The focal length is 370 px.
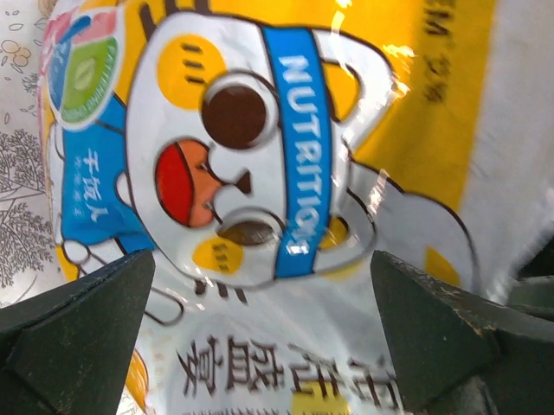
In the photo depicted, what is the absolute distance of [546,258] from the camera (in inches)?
7.02

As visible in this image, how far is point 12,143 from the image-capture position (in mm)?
243

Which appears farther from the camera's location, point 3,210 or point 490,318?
point 3,210

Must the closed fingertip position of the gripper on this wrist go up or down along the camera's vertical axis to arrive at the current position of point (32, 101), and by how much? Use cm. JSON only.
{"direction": "up", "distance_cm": 9.3}

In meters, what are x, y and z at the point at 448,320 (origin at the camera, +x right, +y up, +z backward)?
(0.040, -0.027, -0.088)

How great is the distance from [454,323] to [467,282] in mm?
56

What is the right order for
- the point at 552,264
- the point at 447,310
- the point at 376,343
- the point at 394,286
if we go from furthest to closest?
the point at 552,264 → the point at 376,343 → the point at 394,286 → the point at 447,310

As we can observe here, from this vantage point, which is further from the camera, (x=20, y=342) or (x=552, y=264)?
(x=552, y=264)

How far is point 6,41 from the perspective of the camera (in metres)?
0.24

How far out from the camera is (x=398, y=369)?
12.0cm

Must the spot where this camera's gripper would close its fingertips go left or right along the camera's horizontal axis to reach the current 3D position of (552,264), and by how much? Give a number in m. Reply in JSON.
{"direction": "right", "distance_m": 0.136}

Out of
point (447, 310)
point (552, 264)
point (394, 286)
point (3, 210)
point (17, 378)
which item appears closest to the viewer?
point (17, 378)

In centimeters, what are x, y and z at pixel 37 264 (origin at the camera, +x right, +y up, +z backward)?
(-16.7, -3.9, -25.1)

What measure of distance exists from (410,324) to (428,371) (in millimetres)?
15

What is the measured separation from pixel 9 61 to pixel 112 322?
0.23 metres

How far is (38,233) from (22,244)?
1.2 centimetres

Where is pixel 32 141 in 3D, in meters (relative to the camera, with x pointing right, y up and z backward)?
(-0.169, 0.046, -0.250)

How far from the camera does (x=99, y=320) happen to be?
100 mm

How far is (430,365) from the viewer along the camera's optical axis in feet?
0.32

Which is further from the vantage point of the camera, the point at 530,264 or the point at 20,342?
the point at 530,264

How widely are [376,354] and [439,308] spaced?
0.221 ft

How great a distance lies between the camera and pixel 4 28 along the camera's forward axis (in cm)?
24.1

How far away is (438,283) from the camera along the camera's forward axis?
0.11 metres

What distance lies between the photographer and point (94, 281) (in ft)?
0.34

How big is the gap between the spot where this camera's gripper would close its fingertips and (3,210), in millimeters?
199

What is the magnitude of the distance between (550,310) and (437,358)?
0.322 ft

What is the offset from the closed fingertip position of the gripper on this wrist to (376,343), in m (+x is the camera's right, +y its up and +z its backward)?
(0.047, -0.034, -0.001)
